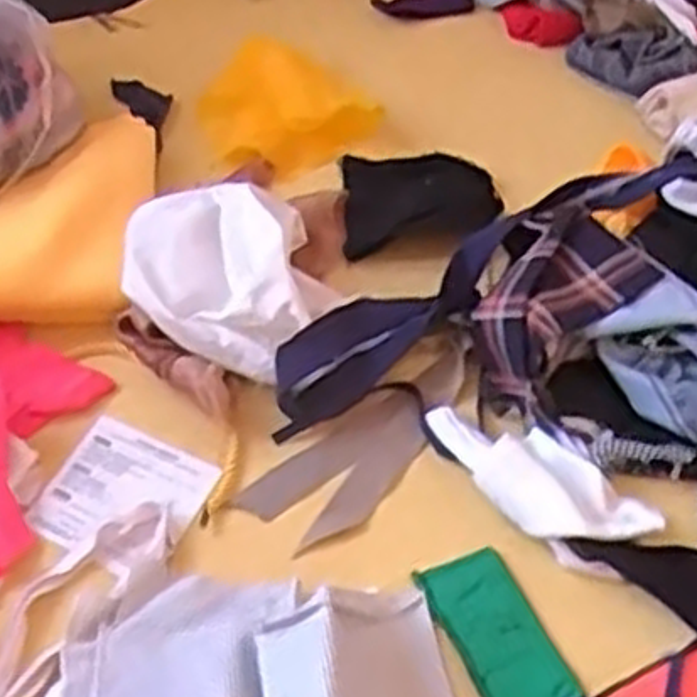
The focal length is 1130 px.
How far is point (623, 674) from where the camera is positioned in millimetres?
654

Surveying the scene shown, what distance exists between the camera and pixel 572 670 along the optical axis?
65.9 cm

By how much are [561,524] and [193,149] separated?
452 millimetres

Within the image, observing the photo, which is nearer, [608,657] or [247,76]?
[608,657]

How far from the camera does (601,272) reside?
0.754 meters

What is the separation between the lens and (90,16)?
44.52 inches

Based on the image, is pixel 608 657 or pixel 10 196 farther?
pixel 10 196

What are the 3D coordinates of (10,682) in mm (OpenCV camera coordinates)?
(-187, 184, 634)

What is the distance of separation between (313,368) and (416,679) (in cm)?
20.5

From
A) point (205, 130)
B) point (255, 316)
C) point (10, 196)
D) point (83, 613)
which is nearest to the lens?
point (83, 613)

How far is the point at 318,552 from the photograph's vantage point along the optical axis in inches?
27.67

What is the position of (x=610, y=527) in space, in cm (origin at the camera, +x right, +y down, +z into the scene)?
(15.4, 10.4, 69.7)

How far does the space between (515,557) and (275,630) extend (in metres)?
0.160

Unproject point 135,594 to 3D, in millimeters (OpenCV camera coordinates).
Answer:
(-124, 142, 666)

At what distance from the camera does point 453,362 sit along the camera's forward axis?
2.624 ft

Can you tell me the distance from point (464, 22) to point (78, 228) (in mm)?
485

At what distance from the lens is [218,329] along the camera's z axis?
0.755m

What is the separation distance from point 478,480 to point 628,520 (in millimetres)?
91

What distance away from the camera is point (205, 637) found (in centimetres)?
64.8

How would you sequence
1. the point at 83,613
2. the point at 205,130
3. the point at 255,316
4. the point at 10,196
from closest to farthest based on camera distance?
the point at 83,613 < the point at 255,316 < the point at 10,196 < the point at 205,130

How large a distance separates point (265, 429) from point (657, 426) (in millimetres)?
248

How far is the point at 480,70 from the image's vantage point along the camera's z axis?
106.5cm

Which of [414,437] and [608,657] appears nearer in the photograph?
[608,657]
